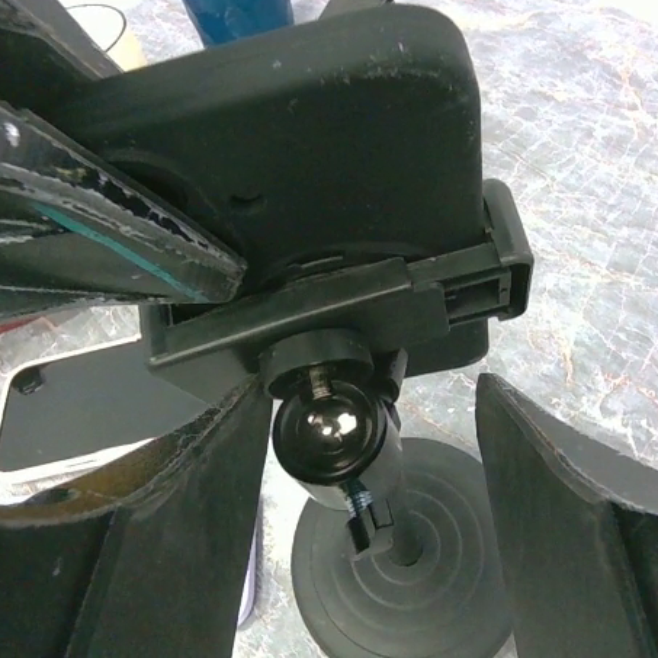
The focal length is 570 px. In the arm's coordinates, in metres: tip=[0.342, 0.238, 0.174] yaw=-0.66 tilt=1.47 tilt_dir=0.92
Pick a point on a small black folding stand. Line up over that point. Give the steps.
Small black folding stand: pixel (278, 189)
Going straight down, the gripper lands at: (373, 390)
Offset right in the image ≈ -0.009 m
Offset up in the image ≈ 0.007 m
Image right, in the arm's axes = (cos(yaw), sin(yaw)) = (cos(-0.66), sin(-0.66)) = (0.790, -0.613)
Image up, in the arm's axes = (-sin(yaw), cos(yaw)) = (0.613, 0.790)
Move = offset right × image right + offset up × image up = -0.009 × (0.790, -0.613) + 0.007 × (0.613, 0.790) = (-0.003, 0.011) m
New position = tip + move = (0.342, 0.238) + (-0.003, 0.011) = (0.339, 0.249) m
Length of the move = √((-0.003)² + 0.011²) = 0.011 m
Lined up to begin with (within 0.02 m)? 0.011 < 0.02, so yes
